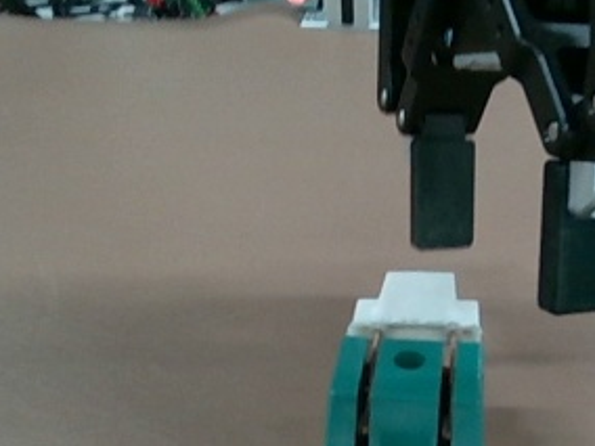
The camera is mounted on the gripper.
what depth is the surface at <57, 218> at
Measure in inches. about 16.6 inches
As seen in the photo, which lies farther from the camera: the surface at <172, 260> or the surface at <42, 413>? the surface at <172, 260>
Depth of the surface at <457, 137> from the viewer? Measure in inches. about 10.5 inches
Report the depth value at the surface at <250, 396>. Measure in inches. about 11.3 inches
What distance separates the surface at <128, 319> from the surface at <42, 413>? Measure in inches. about 2.3 inches
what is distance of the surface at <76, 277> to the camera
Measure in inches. about 14.5 inches
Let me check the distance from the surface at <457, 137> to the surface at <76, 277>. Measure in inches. about 7.3 inches
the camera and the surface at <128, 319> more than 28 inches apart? no
